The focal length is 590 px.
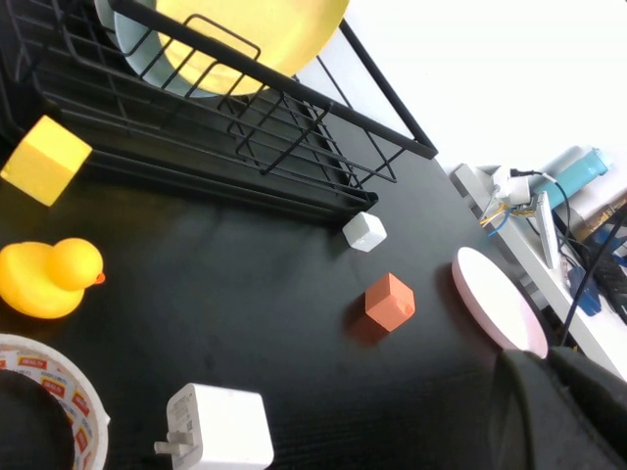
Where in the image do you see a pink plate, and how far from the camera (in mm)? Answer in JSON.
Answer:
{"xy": [499, 299], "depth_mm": 923}

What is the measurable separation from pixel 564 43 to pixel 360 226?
2.717 ft

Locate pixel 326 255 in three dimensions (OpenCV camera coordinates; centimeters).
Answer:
(1.8, 1.3, 61.9)

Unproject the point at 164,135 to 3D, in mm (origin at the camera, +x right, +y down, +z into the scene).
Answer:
(-123, -91, 501)

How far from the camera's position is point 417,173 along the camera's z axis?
1.04 m

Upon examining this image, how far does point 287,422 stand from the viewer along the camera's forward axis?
1.374 ft

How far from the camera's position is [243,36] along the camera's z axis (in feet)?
1.79

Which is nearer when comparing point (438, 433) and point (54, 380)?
point (54, 380)

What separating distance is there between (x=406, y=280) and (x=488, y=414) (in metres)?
0.18

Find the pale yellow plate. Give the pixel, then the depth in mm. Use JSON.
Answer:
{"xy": [256, 29], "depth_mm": 551}

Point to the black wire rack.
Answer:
(275, 137)

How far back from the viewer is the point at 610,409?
8.8 cm

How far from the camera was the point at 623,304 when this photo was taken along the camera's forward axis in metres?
1.67

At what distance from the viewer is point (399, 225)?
2.682 ft

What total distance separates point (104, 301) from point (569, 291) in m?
1.25

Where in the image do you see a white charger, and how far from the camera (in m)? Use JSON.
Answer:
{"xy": [220, 429], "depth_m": 0.332}

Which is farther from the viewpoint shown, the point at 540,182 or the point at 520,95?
the point at 540,182

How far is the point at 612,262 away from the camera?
6.090 ft

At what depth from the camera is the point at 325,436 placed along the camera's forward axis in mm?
438

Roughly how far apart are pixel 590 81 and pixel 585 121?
0.17 meters

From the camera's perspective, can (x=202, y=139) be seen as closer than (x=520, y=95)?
Yes
